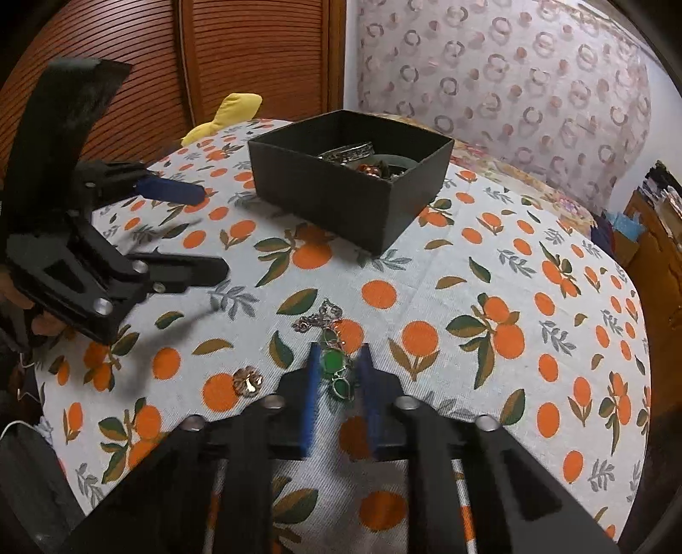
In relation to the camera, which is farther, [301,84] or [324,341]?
[301,84]

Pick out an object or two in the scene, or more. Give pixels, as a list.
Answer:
- silver chain [335, 362]

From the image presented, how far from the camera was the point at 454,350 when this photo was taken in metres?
0.134

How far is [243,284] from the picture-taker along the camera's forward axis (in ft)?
0.525

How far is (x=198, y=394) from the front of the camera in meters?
0.115

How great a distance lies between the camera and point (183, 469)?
0.045 metres

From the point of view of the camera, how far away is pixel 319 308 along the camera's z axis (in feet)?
0.492

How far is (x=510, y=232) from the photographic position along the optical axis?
0.663 feet

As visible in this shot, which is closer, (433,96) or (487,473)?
(487,473)

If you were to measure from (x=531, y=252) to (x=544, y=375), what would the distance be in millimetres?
118

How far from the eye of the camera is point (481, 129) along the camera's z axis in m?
1.460

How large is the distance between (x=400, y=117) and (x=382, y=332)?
1431 millimetres

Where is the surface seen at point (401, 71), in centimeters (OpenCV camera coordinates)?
(47.9, -166.3, 147.1)

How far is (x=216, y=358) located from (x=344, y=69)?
229.2 centimetres

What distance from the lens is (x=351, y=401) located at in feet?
0.385

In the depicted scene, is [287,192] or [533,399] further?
[287,192]

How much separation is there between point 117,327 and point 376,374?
10.5 cm

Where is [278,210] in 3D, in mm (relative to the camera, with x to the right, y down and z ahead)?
(-51, -64, 209)
